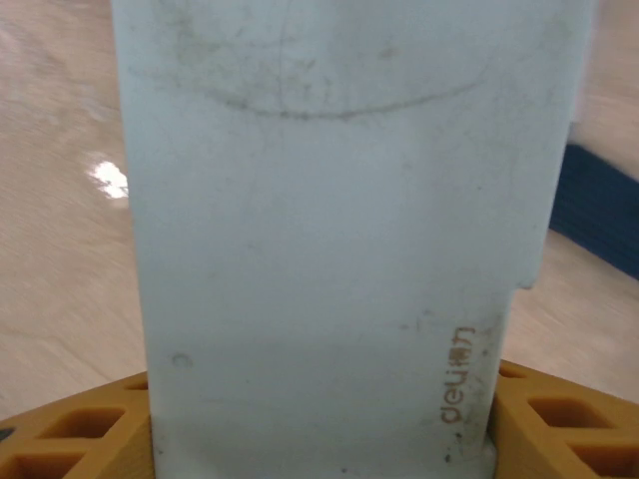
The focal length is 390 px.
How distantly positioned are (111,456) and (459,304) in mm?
60

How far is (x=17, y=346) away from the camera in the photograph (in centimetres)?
11.9

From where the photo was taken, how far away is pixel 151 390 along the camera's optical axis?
65mm

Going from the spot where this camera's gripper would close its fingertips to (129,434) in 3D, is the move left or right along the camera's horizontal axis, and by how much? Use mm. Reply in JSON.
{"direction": "left", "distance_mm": 33}

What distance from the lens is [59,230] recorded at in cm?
11.1

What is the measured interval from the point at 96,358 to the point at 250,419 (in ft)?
0.263

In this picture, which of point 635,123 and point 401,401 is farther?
point 635,123

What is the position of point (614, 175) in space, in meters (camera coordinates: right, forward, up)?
(0.089, 0.115, 0.019)

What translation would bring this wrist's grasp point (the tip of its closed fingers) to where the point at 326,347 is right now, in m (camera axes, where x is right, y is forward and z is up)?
(0.000, -0.029, 0.017)

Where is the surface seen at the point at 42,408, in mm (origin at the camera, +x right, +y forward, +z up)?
(-51, 72, -32)

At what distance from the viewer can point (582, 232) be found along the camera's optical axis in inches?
4.76

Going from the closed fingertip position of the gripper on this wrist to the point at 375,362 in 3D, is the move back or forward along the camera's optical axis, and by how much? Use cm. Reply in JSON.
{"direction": "back", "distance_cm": 2.9}

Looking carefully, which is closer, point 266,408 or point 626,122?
point 266,408

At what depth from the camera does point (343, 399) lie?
6.6cm

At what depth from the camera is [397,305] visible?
6.2 centimetres

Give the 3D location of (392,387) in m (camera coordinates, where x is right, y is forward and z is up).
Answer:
(0.013, 0.065, -0.025)

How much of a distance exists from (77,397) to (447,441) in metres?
0.070

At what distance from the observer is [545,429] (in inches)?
2.39

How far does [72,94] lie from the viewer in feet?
0.335

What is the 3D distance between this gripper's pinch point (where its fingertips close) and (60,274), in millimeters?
84

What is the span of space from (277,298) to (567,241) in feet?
0.345

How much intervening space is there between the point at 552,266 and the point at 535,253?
0.076 meters

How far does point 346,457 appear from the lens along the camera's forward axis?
6.9 centimetres

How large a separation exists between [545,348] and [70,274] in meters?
0.154

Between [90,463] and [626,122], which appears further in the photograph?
[626,122]
